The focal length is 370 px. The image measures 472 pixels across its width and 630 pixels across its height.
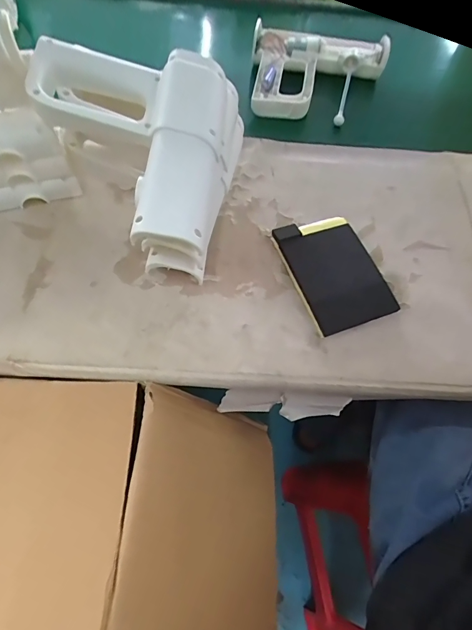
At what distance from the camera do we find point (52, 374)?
360 millimetres

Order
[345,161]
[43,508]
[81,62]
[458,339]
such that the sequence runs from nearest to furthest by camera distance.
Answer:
[43,508] → [81,62] → [458,339] → [345,161]

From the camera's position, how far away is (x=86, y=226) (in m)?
0.43

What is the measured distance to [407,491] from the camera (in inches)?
17.20

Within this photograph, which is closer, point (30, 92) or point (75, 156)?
point (30, 92)

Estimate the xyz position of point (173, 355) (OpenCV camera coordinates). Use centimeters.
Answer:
(-6.1, 4.0, 36.9)

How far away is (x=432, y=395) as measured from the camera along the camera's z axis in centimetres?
38.0

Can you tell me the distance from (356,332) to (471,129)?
0.59 meters

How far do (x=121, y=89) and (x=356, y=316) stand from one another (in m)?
0.33

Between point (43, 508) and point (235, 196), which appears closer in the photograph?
point (43, 508)

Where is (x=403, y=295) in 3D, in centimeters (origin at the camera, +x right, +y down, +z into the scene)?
(18.7, -2.1, 41.9)

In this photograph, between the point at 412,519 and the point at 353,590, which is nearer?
the point at 412,519

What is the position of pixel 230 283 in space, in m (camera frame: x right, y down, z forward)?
(-0.006, -0.035, 0.412)

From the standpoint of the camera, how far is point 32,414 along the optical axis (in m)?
0.35

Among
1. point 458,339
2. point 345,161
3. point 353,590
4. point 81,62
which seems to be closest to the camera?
point 81,62

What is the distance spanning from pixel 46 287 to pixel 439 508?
48.2 centimetres

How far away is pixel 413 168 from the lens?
1.666 feet

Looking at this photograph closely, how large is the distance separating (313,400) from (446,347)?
15.2cm

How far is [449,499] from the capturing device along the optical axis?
1.340ft

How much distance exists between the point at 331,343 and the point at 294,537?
786mm

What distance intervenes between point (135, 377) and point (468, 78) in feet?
2.02

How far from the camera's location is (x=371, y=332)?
1.301 ft

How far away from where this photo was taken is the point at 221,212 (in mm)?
452
